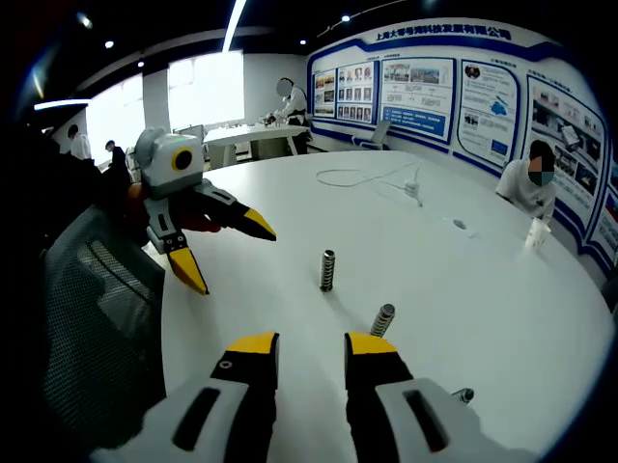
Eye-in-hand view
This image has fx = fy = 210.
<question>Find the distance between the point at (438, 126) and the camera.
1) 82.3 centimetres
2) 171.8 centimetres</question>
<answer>2) 171.8 centimetres</answer>
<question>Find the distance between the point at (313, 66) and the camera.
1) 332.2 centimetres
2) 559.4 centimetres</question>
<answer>1) 332.2 centimetres</answer>
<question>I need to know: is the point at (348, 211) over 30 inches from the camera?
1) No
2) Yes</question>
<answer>1) No</answer>
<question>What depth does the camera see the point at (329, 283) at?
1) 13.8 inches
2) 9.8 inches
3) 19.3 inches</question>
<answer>2) 9.8 inches</answer>
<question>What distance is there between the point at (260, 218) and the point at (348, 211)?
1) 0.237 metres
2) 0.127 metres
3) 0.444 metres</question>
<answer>1) 0.237 metres</answer>
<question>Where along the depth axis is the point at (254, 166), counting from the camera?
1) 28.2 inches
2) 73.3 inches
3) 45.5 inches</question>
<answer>1) 28.2 inches</answer>
